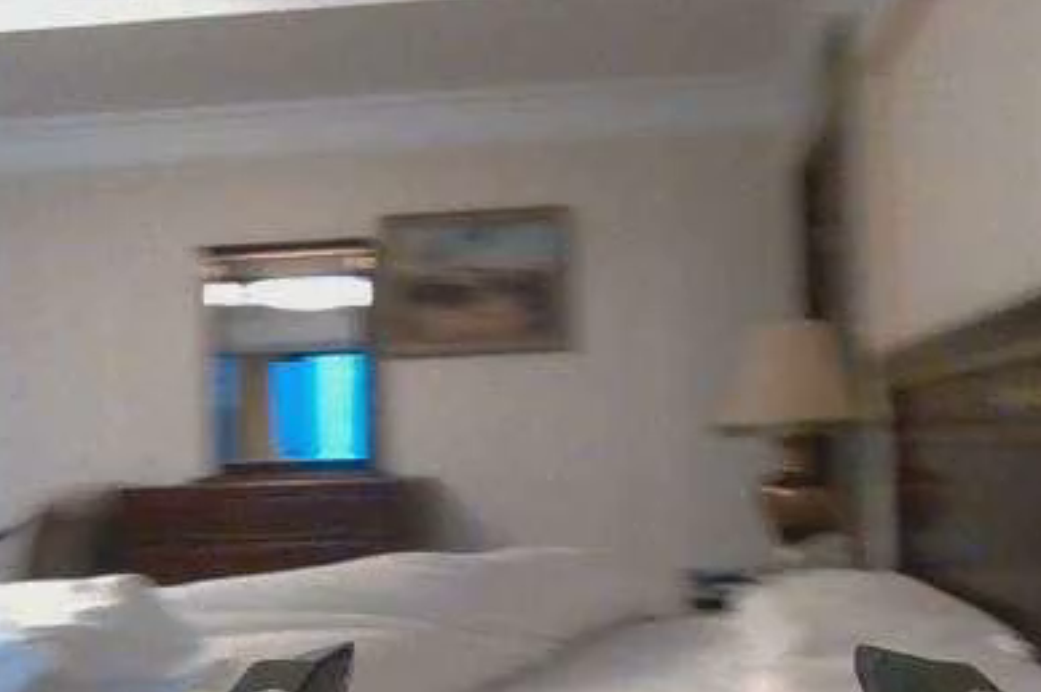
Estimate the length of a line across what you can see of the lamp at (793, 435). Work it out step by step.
Actual size ≈ 58.0 cm
Opposite edges: (767, 519), (829, 325)
Size in the image = √((829 − 767)² + (519 − 325)²) = 204 px
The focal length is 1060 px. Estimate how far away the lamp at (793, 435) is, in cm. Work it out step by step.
Distance = focal length × actual size ÷ size in the image = 1060 × 58.0 ÷ 204 = 301.4 cm
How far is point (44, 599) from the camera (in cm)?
107.6
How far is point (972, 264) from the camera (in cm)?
201.0
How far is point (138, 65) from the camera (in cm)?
397.1
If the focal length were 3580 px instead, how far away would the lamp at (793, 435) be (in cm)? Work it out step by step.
Distance = focal length × actual size ÷ size in the image = 3580 × 58.0 ÷ 204 = 1017.8 cm
